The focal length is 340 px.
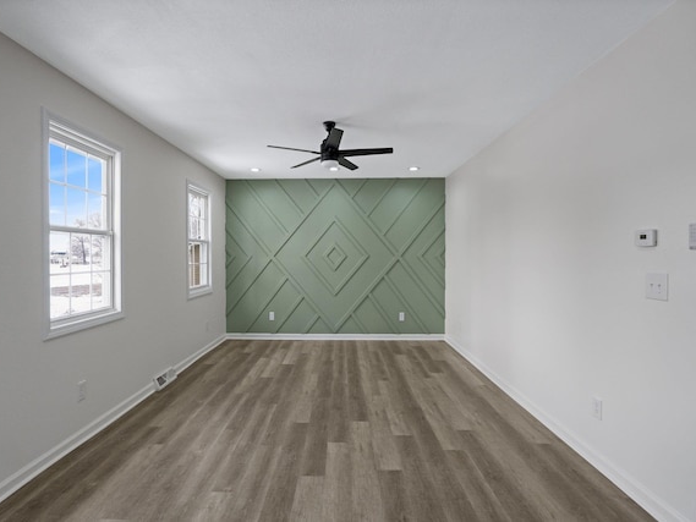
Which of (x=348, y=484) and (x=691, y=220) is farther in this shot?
(x=348, y=484)

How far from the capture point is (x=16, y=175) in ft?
6.34

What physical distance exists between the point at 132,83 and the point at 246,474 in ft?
9.24

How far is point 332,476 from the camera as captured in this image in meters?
2.09

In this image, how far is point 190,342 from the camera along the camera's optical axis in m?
4.24

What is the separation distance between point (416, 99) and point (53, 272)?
9.82 feet

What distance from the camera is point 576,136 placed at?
2.46 m

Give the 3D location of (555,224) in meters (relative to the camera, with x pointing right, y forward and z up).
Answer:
(1.60, 2.70, 0.28)

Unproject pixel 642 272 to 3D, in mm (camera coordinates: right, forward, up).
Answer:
(1626, 1950, -61)

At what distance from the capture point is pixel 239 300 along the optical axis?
18.2 ft

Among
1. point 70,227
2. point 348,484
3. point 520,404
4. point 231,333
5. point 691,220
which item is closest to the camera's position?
point 691,220

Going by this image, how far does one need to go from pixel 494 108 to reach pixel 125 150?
3.25 m

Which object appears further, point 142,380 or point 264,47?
point 142,380

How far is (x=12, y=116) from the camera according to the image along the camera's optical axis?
1.92 meters

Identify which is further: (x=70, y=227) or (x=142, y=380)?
(x=142, y=380)

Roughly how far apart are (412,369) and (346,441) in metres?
1.82

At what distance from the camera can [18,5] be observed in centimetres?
164

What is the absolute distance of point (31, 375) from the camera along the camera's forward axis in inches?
79.5

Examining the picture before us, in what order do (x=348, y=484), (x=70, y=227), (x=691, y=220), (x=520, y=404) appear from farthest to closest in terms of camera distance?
(x=520, y=404), (x=70, y=227), (x=348, y=484), (x=691, y=220)

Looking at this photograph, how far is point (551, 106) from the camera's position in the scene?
275cm

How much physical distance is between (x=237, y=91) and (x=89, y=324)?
211 cm

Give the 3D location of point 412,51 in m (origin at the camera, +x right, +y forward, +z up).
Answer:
(0.39, 2.10, 1.28)

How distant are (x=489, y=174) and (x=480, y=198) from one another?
364mm
